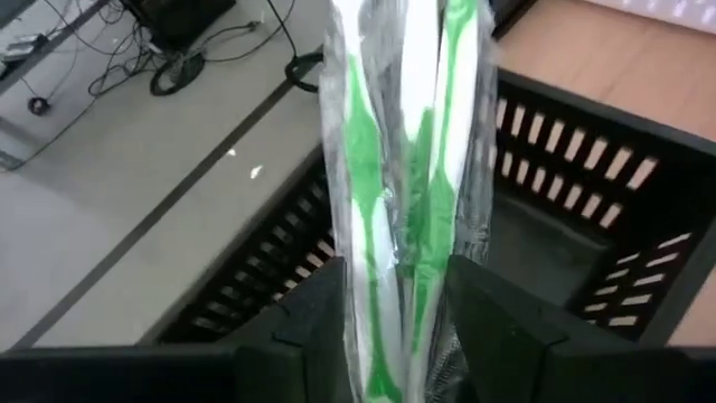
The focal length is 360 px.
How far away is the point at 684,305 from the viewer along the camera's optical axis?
78 millimetres

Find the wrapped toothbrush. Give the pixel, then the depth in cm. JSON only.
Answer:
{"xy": [392, 258], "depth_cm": 10.7}

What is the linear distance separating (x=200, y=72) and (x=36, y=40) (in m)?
0.889

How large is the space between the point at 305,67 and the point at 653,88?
1.345 meters

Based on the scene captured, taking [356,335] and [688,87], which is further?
[688,87]

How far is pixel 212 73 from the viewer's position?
1.686 m

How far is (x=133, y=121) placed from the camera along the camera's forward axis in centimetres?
172.1

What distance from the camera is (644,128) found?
100 mm

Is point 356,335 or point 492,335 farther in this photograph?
point 356,335

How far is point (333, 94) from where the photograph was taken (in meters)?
0.122

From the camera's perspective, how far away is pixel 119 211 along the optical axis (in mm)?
1471

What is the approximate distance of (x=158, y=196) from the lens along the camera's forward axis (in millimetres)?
1429

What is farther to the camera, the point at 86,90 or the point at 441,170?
the point at 86,90

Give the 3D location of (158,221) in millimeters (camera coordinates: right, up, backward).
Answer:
(-768, -61, -1366)

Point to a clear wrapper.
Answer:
[403, 134]

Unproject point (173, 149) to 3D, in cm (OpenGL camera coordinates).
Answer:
(-79.1, 23.5, -152.6)

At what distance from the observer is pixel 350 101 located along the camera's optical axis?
117 millimetres

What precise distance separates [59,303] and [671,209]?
178.2cm

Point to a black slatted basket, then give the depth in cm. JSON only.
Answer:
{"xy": [582, 168], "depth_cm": 12.1}

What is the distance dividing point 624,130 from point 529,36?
0.110 metres
